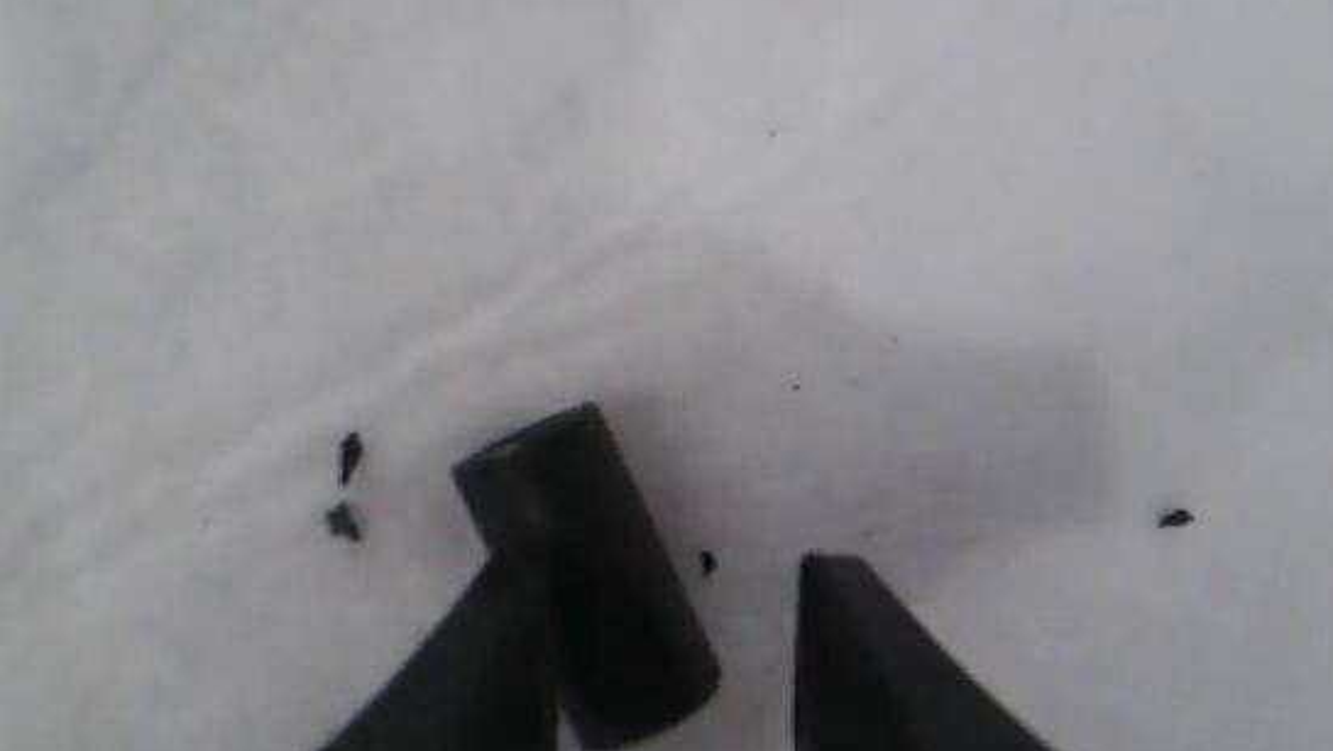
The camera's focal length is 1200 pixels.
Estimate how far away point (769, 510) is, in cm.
14.5
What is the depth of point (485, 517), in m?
0.127
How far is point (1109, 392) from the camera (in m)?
0.158
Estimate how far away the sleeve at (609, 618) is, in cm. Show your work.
True span ≈ 3.5 cm
Endpoints: (521, 431), (662, 730)
Span in pixels = √((662 - 521)² + (730 - 431)²) = 331 px
Distance from the camera = focal length × true span / span in pixels = 1200 × 3.5 / 331 = 12.7 cm
